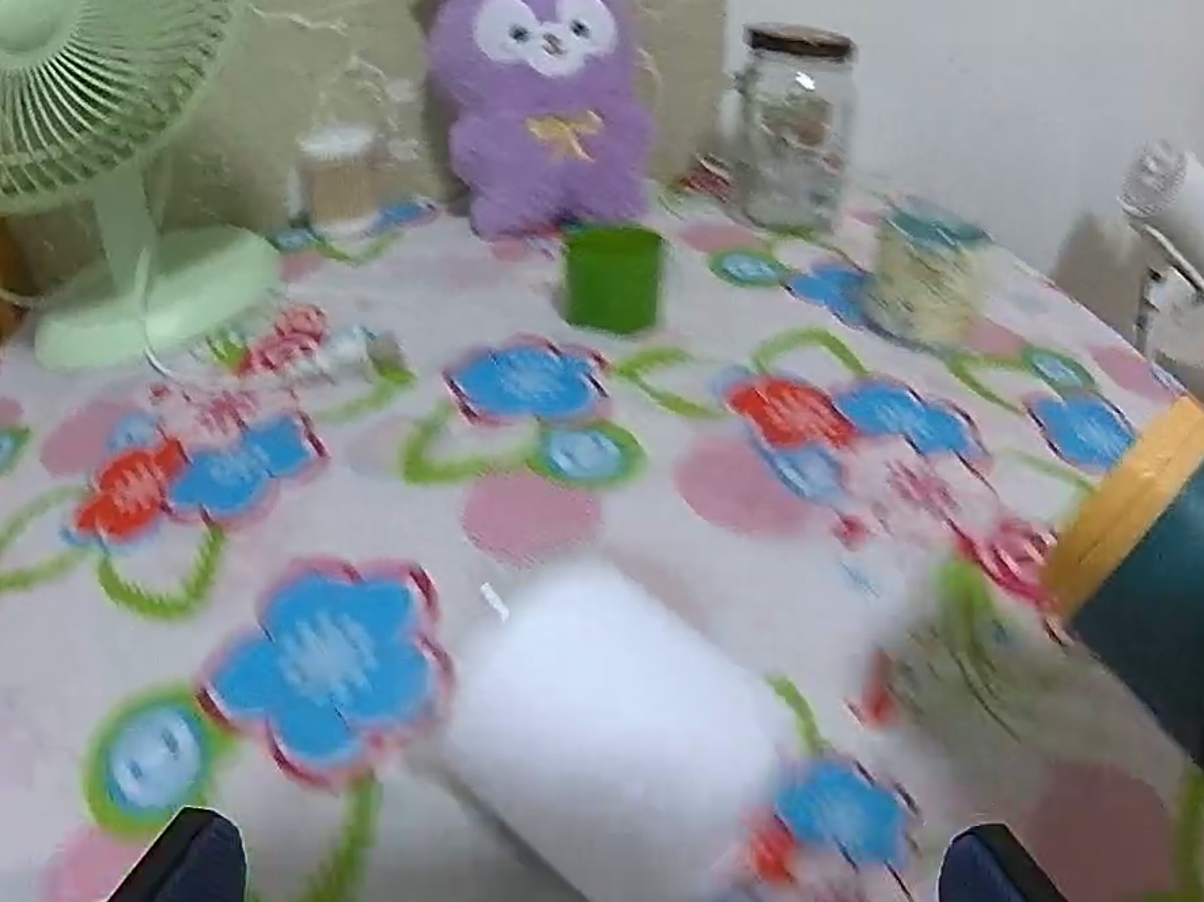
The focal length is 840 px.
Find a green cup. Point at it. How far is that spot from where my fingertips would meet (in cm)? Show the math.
Where the fingertips would meet: at (585, 795), depth ≈ 13.1 cm
Green cup: at (613, 265), depth ≈ 38.6 cm
Ahead = object depth - fingertip depth = 38.6 - 13.1 = 25.5 cm
Right of the fingertips ≈ 1.3 cm
Down from the fingertips ≈ -18.6 cm
Distance = √(ahead² + right² + down²) = √(25.5² + 1.3² + (-18.6)²) = 31.6 cm
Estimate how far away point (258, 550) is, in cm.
30.0
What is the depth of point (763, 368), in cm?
39.1
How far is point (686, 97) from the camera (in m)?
0.57
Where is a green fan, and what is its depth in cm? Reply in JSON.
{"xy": [38, 2], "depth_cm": 23.8}
